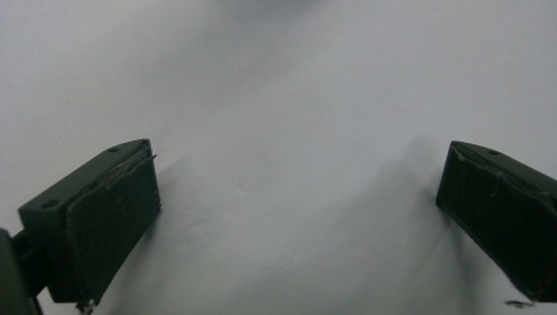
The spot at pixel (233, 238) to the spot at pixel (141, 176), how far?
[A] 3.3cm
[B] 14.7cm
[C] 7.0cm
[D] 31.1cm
A
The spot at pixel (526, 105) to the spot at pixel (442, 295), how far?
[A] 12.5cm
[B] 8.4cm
B
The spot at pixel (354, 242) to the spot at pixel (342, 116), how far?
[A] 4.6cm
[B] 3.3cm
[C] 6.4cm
A
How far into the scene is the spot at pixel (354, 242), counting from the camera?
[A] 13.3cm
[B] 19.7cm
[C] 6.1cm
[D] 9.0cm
D
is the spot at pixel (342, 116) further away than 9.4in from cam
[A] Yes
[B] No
B
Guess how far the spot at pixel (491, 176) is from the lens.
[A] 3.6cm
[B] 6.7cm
B
